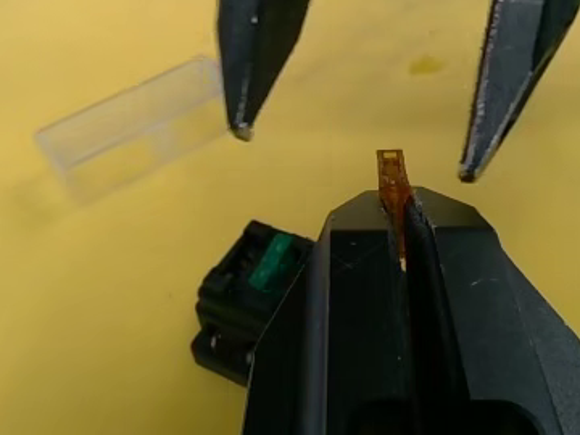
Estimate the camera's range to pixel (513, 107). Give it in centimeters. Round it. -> Approximately 10cm.
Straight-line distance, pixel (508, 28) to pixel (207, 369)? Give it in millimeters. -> Roughly 148mm.
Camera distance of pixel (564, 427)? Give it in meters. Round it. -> Roughly 0.06m.
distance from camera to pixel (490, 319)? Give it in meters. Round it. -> It's 0.07m away.
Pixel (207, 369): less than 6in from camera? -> No
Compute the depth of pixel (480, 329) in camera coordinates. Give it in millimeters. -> About 65mm.
